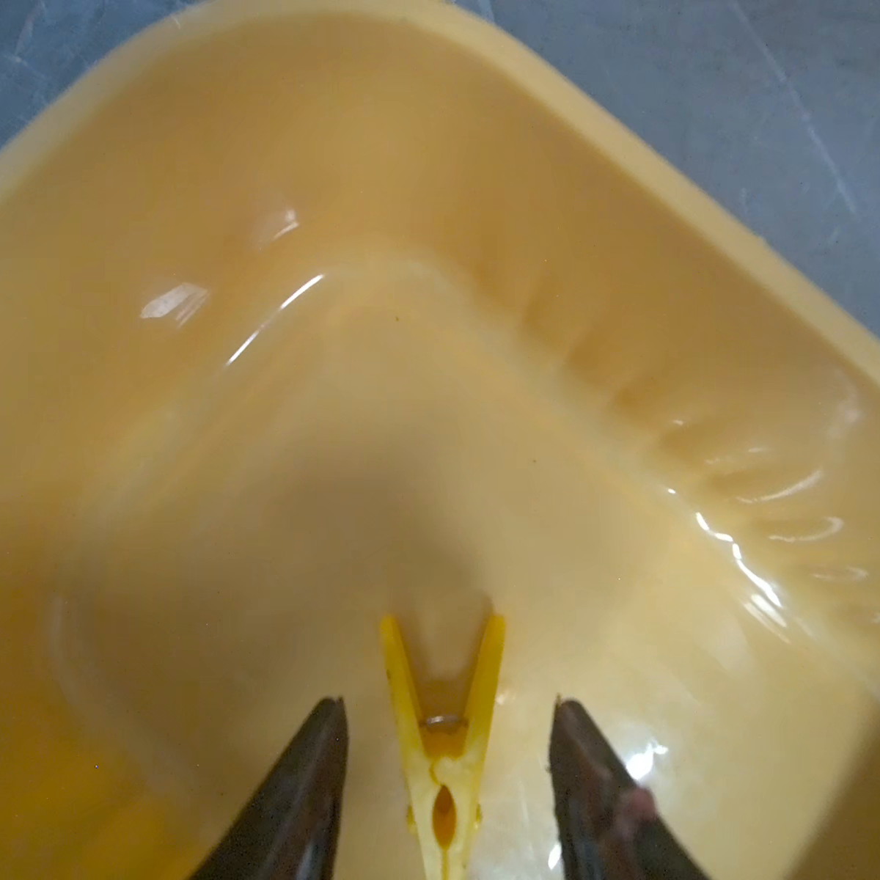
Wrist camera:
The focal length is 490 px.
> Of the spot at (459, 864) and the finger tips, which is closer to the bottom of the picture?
the spot at (459, 864)
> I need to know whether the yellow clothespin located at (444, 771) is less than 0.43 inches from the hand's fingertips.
no
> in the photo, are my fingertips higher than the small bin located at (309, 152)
no
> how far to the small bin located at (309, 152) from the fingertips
approx. 4.3 inches
